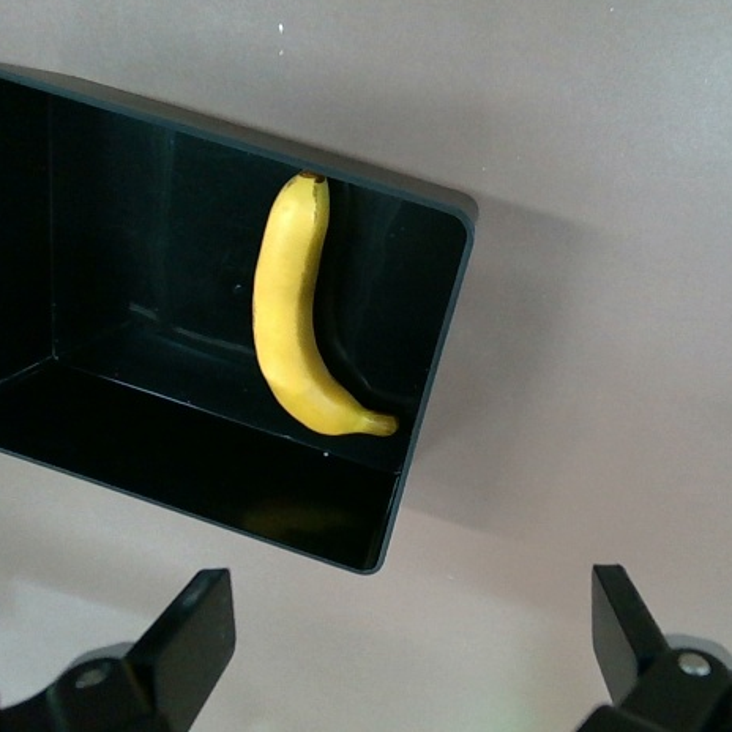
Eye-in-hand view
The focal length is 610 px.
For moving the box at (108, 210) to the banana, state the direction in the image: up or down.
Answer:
Down
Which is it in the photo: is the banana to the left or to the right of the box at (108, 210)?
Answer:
Right
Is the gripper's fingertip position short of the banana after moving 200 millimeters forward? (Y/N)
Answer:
Y
